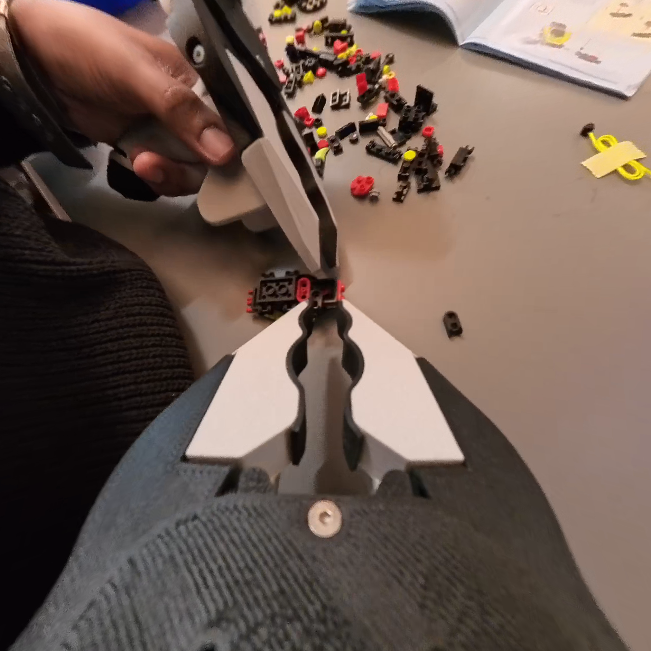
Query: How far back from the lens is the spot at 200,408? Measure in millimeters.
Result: 75 mm from the camera.
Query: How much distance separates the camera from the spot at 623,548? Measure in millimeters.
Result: Maybe 122 mm.
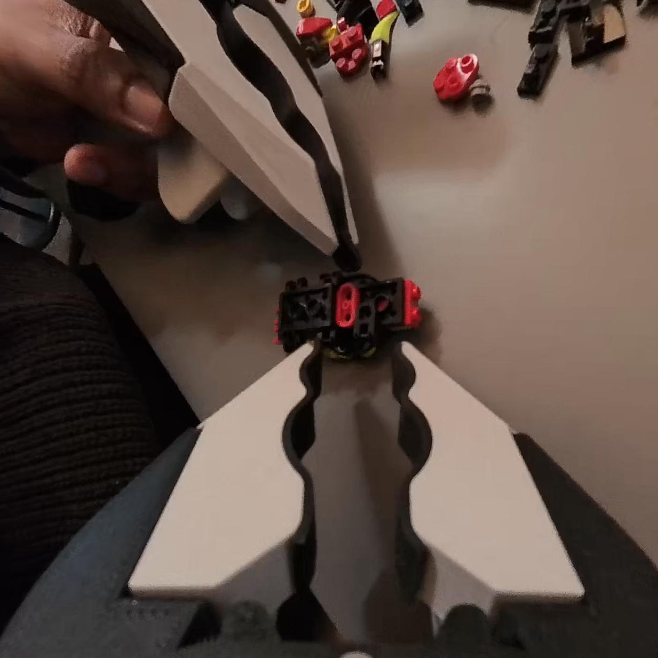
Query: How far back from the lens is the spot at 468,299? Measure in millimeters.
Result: 153 mm from the camera.
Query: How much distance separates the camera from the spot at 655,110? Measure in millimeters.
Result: Maybe 138 mm.
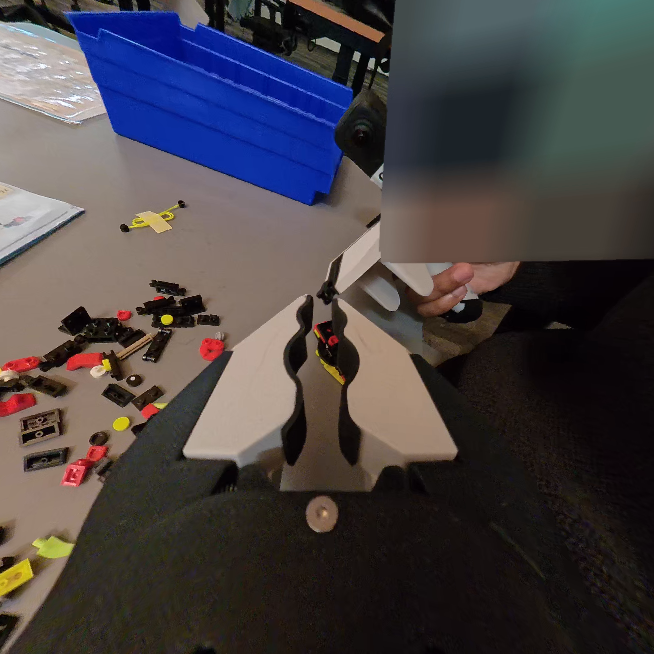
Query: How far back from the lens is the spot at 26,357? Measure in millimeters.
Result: 168 mm from the camera.
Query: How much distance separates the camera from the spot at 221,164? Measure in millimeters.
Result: Maybe 358 mm.
